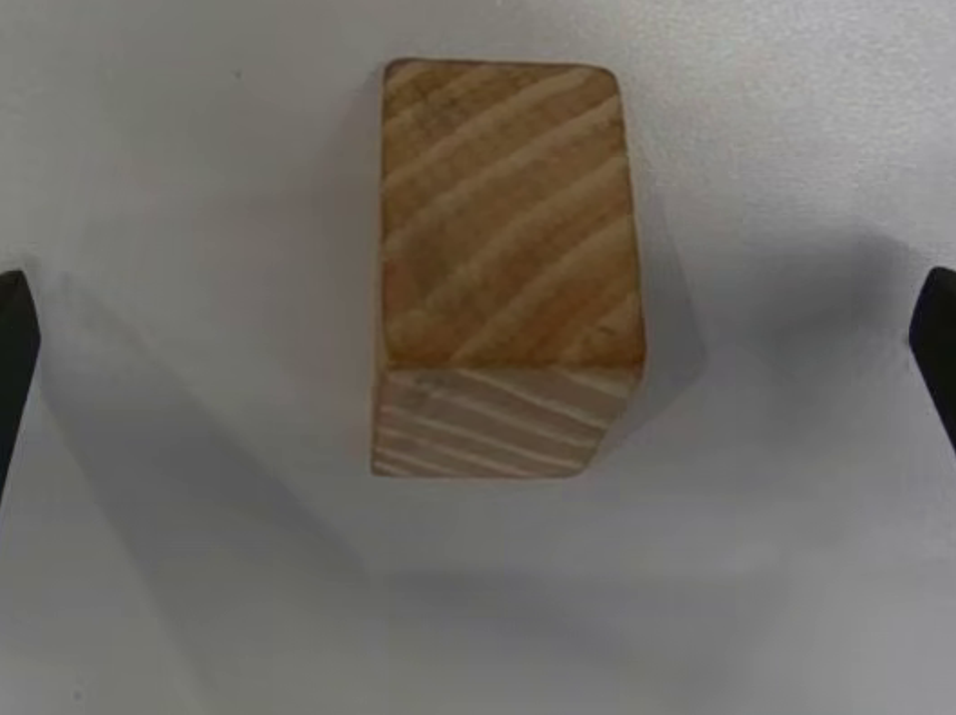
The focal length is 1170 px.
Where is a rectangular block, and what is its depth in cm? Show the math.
Position in the image: (512, 309)
Edges: (379, 266), (639, 275)
Size in pixels = √((639 - 379)² + (275 - 266)²) = 260 px
Real size ≈ 2.5 cm
Distance from the camera = focal length × real size / size in pixels = 1170 × 2.5 / 260 = 11.2 cm
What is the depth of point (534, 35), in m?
0.123
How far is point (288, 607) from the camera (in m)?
0.148
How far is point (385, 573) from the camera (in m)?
0.147
